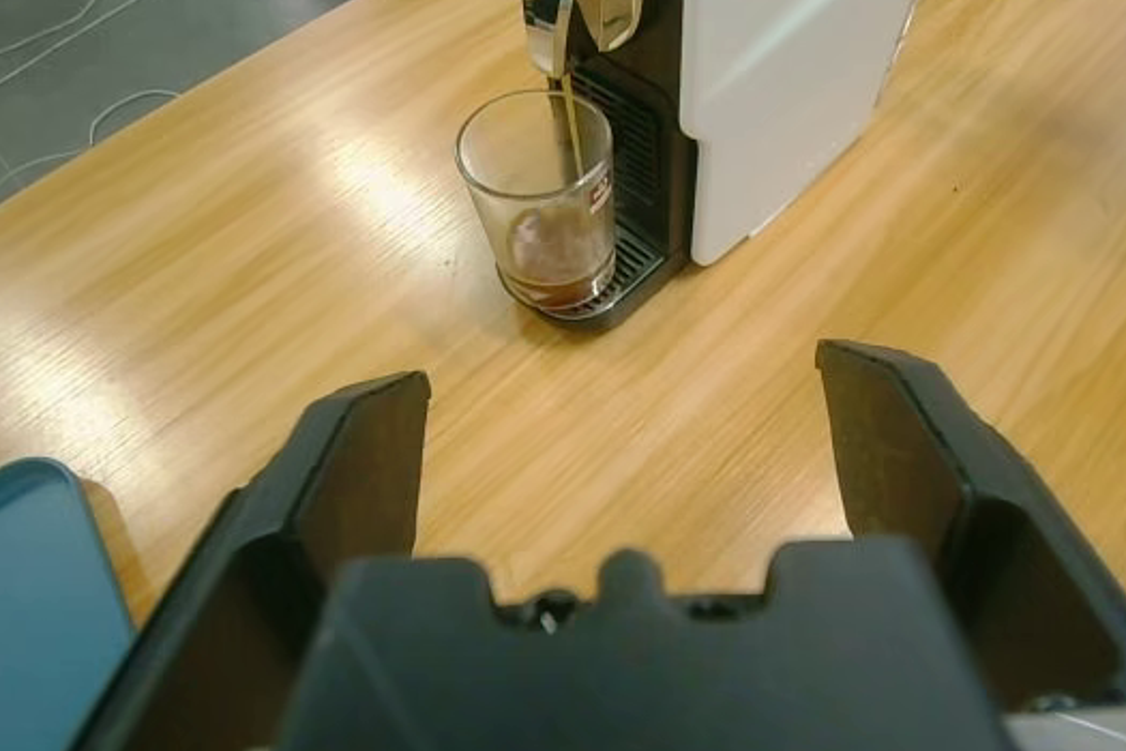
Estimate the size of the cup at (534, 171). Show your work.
Physical size ≈ 10.5 cm
Edge pixels: (533, 90), (538, 307)
Size in the image = √((538 − 533)² + (307 − 90)²) = 217 px
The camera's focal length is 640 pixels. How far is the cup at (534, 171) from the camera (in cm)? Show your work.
Distance from the camera = focal length × physical size / size in the image = 640 × 10.5 / 217 = 31.0 cm
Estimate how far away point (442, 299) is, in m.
0.388
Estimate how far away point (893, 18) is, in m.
0.355
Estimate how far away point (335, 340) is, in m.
0.377
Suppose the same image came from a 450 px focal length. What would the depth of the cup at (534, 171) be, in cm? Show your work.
Distance from the camera = focal length × physical size / size in the image = 450 × 10.5 / 217 = 21.8 cm
